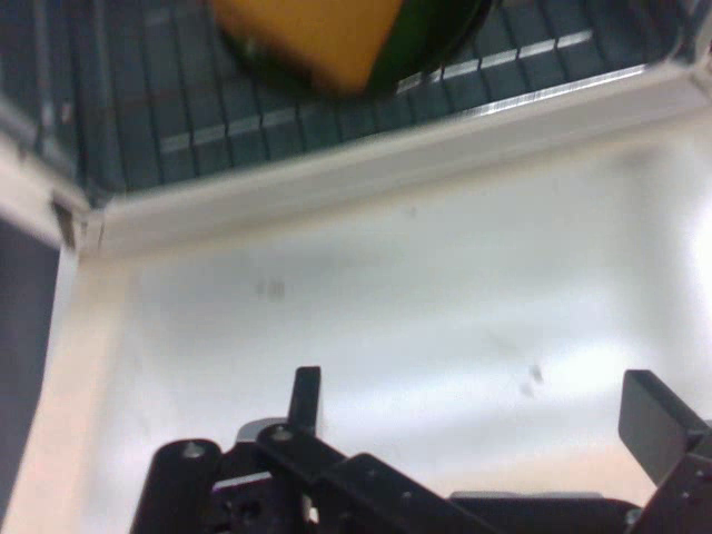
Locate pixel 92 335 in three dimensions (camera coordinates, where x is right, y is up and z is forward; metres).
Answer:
(-0.178, -0.047, 0.459)

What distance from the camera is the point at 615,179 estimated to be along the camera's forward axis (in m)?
0.436

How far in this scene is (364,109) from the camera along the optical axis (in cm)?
46.6

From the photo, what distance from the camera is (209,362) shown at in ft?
1.442

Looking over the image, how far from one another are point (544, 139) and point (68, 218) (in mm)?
314

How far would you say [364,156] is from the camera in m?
0.446

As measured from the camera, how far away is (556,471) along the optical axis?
390 millimetres

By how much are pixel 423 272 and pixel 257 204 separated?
0.398 feet

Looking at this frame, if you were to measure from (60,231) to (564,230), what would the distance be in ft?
1.067

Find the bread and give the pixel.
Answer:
(306, 40)

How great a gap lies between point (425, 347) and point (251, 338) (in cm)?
11.3

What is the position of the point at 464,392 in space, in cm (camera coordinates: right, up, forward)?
(6.6, -7.7, 41.2)

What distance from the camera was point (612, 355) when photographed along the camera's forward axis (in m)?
0.406

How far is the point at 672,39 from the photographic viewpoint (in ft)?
1.394

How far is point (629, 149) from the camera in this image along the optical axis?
44.0cm
